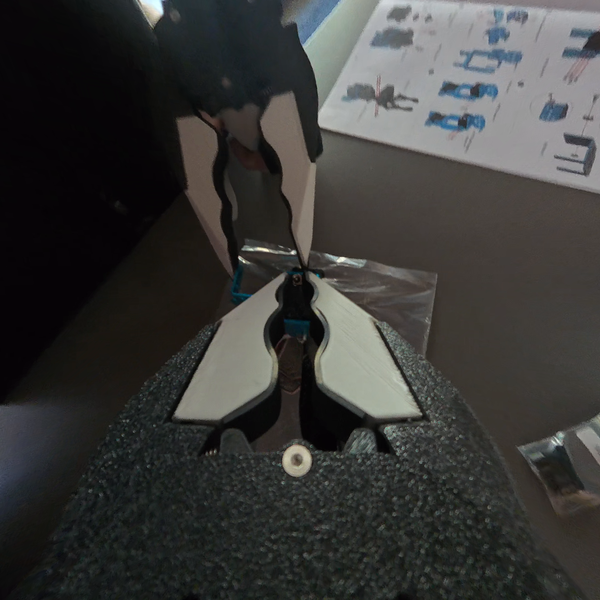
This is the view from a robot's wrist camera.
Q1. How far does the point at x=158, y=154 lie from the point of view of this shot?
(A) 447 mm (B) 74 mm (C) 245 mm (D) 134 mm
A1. (C)

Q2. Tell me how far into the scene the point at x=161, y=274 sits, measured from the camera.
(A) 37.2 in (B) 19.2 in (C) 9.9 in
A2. (C)

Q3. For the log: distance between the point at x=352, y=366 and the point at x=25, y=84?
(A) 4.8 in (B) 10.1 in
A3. (B)

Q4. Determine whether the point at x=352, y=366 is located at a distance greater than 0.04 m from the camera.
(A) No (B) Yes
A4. (B)

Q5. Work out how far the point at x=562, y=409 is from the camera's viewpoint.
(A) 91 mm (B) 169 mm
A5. (B)

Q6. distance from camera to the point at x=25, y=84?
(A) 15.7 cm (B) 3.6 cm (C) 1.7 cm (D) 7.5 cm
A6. (A)

